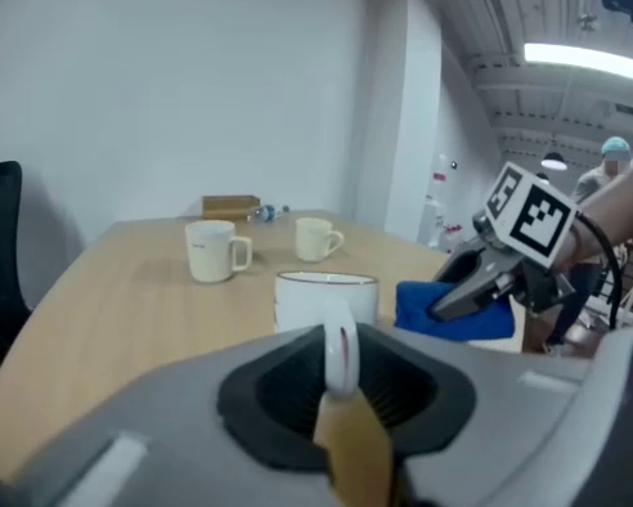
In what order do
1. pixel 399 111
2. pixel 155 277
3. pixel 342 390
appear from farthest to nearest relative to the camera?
1. pixel 399 111
2. pixel 155 277
3. pixel 342 390

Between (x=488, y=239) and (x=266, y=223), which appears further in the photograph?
(x=266, y=223)

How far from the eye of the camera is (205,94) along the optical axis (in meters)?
0.56

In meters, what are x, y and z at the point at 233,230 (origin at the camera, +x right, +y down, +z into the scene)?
(-0.152, -0.039, 0.339)

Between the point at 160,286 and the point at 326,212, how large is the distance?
0.86 metres

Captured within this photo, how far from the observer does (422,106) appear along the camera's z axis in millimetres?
916

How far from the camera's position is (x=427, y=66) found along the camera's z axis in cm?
81.0

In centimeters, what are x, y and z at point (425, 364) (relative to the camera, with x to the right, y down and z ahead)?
(4.3, 4.6, 6.8)

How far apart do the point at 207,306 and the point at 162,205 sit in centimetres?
64.9

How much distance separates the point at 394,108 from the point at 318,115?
0.45m

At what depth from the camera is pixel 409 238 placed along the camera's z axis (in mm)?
1334

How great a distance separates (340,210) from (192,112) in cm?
93.3

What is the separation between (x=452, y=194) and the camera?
2.10 metres

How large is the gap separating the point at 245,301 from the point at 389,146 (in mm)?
1091

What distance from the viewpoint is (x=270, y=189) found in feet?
2.95

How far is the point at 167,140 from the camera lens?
1.861 feet

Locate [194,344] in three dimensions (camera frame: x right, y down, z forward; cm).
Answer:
(-14.7, 11.2, 20.8)

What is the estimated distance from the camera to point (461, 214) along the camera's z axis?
2.47m

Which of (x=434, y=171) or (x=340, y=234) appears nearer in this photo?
(x=340, y=234)

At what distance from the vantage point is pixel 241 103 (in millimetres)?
654

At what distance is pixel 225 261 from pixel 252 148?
0.66m

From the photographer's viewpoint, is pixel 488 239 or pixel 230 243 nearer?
pixel 488 239

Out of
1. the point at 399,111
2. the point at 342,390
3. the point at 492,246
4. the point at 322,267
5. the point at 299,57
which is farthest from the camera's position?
the point at 399,111
